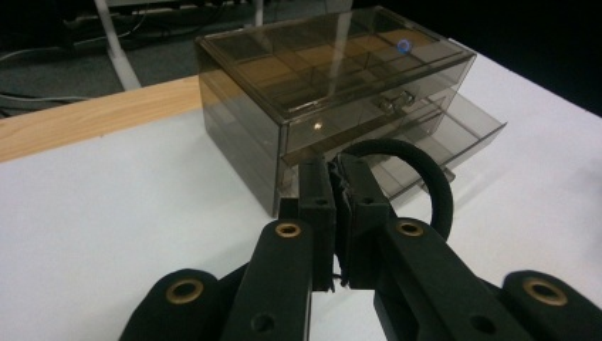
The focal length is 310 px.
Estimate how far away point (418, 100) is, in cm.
29.1
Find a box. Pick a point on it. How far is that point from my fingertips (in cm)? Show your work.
Where the fingertips would meet: at (327, 191), depth ≈ 11.4 cm
Box: at (318, 83), depth ≈ 27.9 cm
Forward = object depth − fingertip depth = 27.9 − 11.4 = 16.5 cm
Right of the fingertips ≈ 0.6 cm
Down from the fingertips ≈ -8.7 cm
Straight-line distance = √(forward² + right² + down²) = √(16.5² + 0.6² + (-8.7)²) = 18.7 cm
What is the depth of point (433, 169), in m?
0.108
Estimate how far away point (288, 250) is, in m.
0.066
